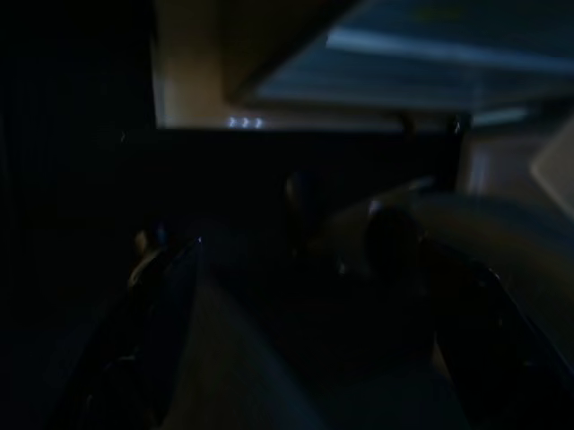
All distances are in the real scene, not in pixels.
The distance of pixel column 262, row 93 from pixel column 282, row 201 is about twenty centimetres.
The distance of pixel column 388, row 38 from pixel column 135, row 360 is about thirty-nine centimetres.
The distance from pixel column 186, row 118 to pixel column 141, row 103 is seven centimetres.
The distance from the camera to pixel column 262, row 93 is fifty-nine centimetres.
